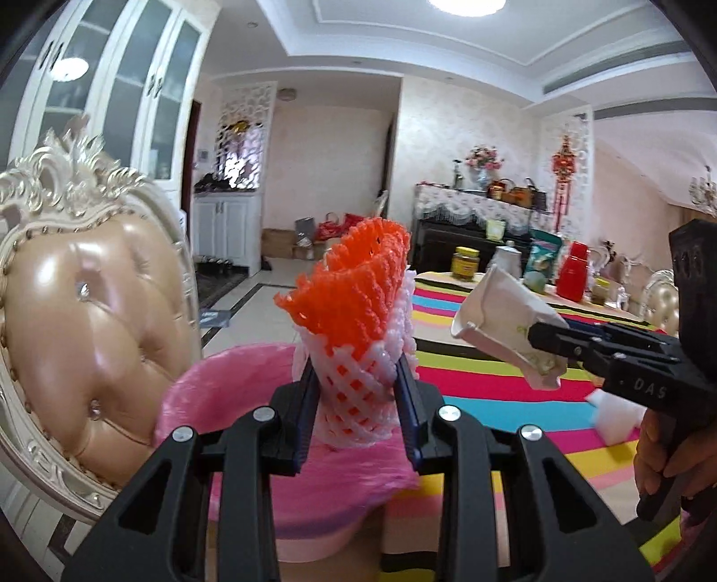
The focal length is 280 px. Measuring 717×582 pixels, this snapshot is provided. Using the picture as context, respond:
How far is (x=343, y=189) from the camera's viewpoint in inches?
150.86

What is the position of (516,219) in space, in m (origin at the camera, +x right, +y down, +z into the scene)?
(1.646, -0.779, 2.442)

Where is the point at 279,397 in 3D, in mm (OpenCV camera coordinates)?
(-28, 37, 91)

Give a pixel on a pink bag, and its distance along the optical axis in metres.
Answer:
(233, 394), 0.305 metres

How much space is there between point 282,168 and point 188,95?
105.94 inches

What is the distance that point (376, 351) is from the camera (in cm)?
9.3

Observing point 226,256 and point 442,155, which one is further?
point 226,256

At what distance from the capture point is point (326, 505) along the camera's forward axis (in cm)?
14.4

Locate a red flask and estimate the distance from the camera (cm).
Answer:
[573, 278], 85.5 cm

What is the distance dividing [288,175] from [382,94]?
1.84 meters

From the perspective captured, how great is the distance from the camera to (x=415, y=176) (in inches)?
104.76

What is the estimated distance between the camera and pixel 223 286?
2622 millimetres

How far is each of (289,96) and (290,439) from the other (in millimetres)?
3978

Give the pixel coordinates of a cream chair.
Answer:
(85, 323)

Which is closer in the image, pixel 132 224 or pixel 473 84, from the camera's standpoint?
pixel 132 224

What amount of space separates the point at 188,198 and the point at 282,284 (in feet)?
5.05

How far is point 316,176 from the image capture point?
3.80 m

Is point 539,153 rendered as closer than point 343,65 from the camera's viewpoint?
No

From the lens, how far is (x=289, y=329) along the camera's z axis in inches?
79.52

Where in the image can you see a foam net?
(358,340)

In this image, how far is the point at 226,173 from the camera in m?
2.94
